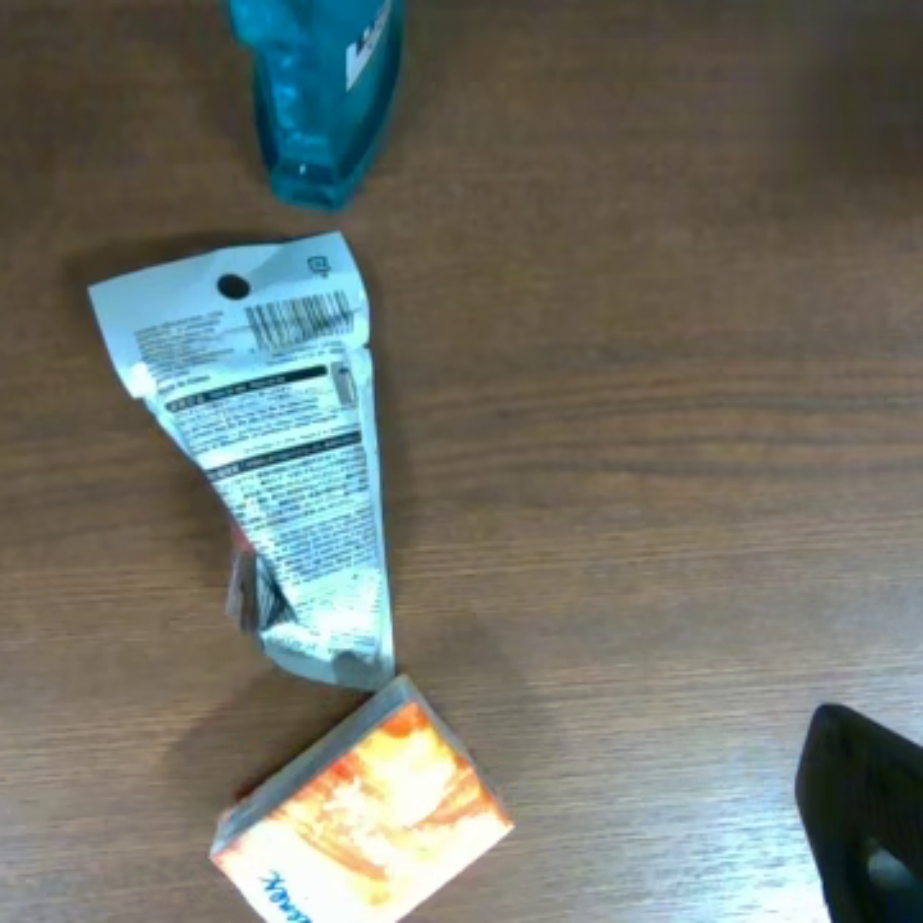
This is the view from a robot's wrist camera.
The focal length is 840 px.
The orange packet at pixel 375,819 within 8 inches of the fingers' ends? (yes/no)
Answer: Yes
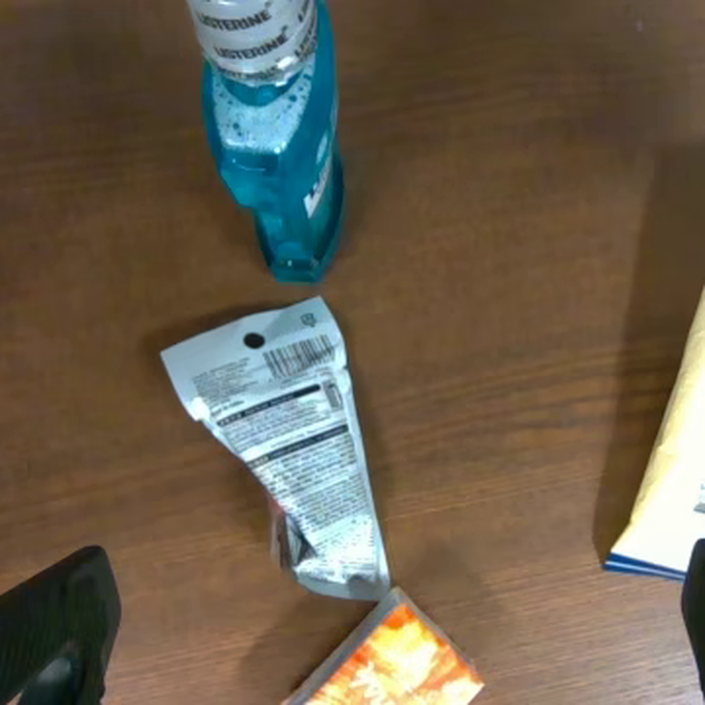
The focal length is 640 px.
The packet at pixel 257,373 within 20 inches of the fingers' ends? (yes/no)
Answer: Yes
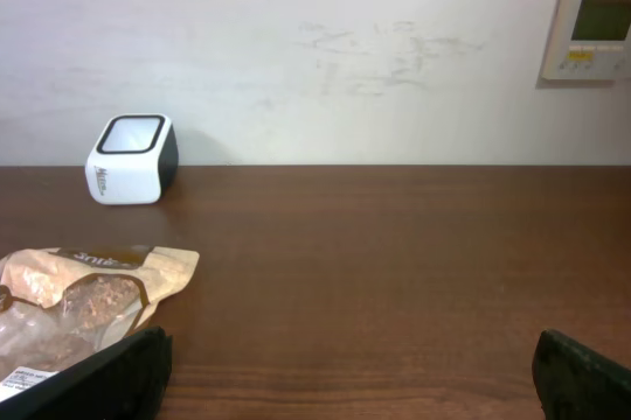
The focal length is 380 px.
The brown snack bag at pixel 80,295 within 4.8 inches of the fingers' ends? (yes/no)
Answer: No
